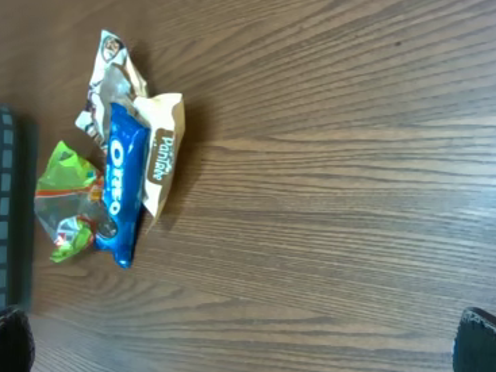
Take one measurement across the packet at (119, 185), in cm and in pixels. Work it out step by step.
Physical span ≈ 4.1 cm
Opposite edges: (105, 183), (140, 188)
Apparent span = √((140 − 105)² + (188 − 183)²) = 35 px
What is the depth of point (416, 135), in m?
0.346
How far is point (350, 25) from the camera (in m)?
0.386
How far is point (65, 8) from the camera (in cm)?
69.0
